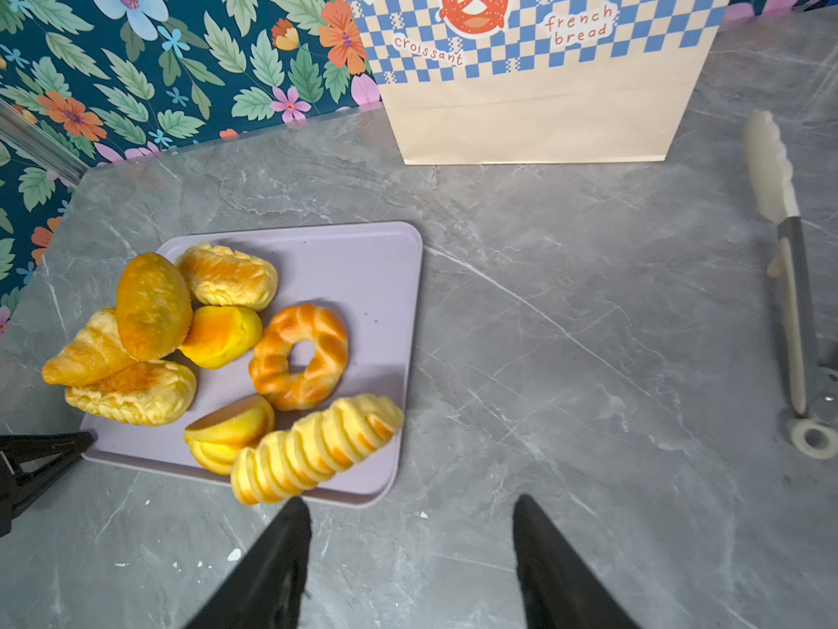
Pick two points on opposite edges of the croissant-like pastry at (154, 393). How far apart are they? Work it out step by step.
Real size ≈ 10.7 cm
Opposite edges: (88, 385), (193, 398)
Size in the image = √((193 − 88)² + (398 − 385)²) = 106 px
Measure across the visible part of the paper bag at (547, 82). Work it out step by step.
Real size ≈ 27.4 cm
Opposite edges: (377, 82), (694, 82)
Size in the image = 694 − 377 = 317 px
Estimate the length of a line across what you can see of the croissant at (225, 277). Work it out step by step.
Real size ≈ 6.3 cm
Opposite edges: (221, 305), (231, 249)
Size in the image = √((231 − 221)² + (305 − 249)²) = 57 px
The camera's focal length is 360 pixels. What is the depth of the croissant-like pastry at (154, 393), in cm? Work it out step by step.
Depth = focal length × real size ÷ size in the image = 360 × 10.7 ÷ 106 = 36.3 cm
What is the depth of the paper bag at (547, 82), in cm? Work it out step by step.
Depth = focal length × real size ÷ size in the image = 360 × 27.4 ÷ 317 = 31.1 cm
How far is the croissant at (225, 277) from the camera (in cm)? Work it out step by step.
Depth = focal length × real size ÷ size in the image = 360 × 6.3 ÷ 57 = 39.8 cm
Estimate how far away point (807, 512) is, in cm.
23.3
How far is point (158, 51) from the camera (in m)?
0.495
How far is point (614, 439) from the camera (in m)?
0.275
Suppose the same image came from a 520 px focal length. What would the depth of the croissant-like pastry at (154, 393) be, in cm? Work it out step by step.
Depth = focal length × real size ÷ size in the image = 520 × 10.7 ÷ 106 = 52.5 cm
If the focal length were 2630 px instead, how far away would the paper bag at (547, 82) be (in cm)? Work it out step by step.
Depth = focal length × real size ÷ size in the image = 2630 × 27.4 ÷ 317 = 227.3 cm
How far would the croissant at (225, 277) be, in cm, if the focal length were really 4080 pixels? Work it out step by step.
Depth = focal length × real size ÷ size in the image = 4080 × 6.3 ÷ 57 = 450.9 cm
